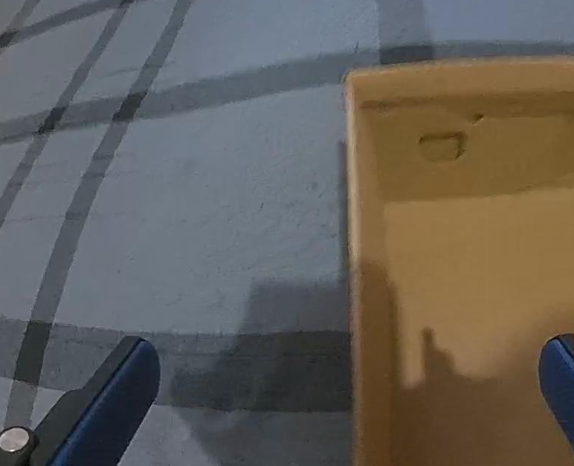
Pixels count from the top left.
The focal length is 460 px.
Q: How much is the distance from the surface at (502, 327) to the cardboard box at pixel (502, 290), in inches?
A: 1.0 in.
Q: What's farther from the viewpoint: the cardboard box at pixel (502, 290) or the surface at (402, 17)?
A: The surface at (402, 17).
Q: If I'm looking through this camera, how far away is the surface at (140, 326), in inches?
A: 12.4 in.
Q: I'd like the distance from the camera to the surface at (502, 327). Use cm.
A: 25.5 cm.
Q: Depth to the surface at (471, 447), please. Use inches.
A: 8.7 in.
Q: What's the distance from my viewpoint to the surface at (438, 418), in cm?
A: 23.6 cm.
